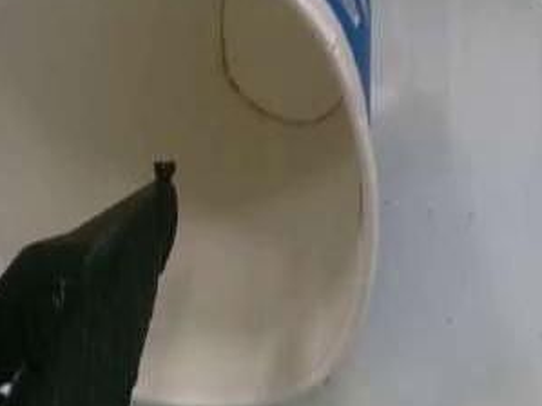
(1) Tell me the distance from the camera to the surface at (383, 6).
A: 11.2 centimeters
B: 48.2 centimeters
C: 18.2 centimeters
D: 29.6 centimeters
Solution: D: 29.6 centimeters
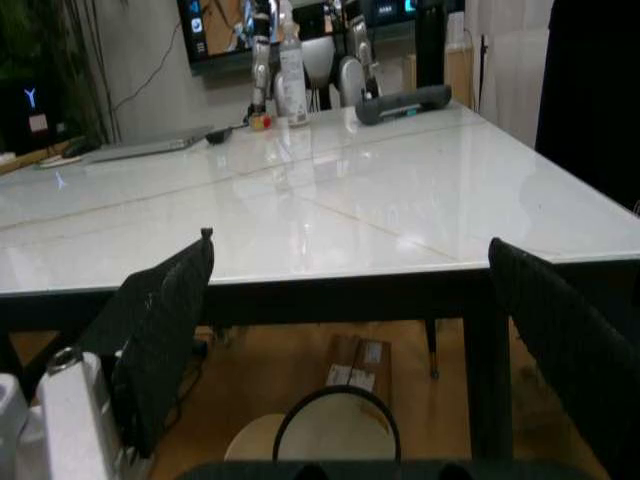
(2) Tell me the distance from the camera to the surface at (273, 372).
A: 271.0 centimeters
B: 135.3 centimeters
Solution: B: 135.3 centimeters
